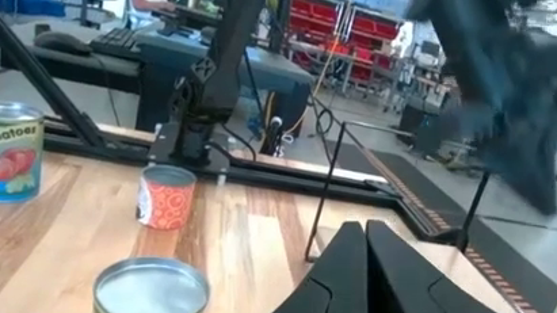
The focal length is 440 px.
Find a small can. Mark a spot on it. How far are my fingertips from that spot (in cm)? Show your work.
Where the fingertips would meet: at (357, 242), depth ≈ 10.9 cm
Small can: at (6, 122), depth ≈ 46.6 cm
Forward = object depth − fingertip depth = 46.6 − 10.9 = 35.7 cm
Right of the fingertips ≈ -34.1 cm
Down from the fingertips ≈ -6.6 cm
Total distance = √(forward² + right² + down²) = √(35.7² + (-34.1)² + (-6.6)²) = 49.8 cm
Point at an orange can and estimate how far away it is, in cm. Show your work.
Position in the image: (166, 193)
Opposite edges: (160, 228), (170, 166)
Apparent size = √((170 − 160)² + (228 − 166)²) = 63 px
Real size ≈ 7.7 cm
Distance = focal length × real size ÷ apparent size = 440 × 7.7 ÷ 63 = 53.8 cm
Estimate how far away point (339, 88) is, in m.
4.697
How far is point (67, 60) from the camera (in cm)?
99.1
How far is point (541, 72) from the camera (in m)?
0.327
